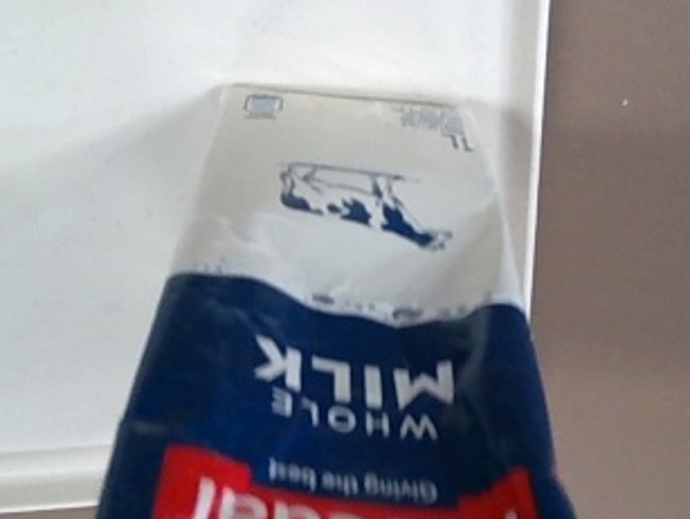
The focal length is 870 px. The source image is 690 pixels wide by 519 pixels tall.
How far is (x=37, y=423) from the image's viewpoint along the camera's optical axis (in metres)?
0.316

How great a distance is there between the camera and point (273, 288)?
0.552ft

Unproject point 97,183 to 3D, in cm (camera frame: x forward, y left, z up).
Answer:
(27.6, 7.7, 2.3)

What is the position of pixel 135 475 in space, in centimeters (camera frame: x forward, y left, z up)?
(12.7, 3.1, -3.2)

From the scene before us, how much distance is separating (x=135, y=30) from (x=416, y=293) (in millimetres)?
131

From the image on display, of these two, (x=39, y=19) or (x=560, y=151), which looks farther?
(x=560, y=151)

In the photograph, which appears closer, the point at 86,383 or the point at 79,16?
the point at 79,16

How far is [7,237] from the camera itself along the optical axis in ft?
0.927

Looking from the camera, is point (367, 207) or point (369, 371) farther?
point (367, 207)

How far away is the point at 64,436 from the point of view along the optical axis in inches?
12.55

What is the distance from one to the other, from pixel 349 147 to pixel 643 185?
0.116 m

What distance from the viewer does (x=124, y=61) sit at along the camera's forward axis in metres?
0.260

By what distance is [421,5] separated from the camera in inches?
10.06

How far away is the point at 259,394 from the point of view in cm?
14.3

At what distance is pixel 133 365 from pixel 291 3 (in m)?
0.135

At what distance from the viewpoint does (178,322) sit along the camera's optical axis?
6.23 inches

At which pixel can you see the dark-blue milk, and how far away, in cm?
(345, 490), 12.8 cm

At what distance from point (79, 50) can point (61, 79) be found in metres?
0.011
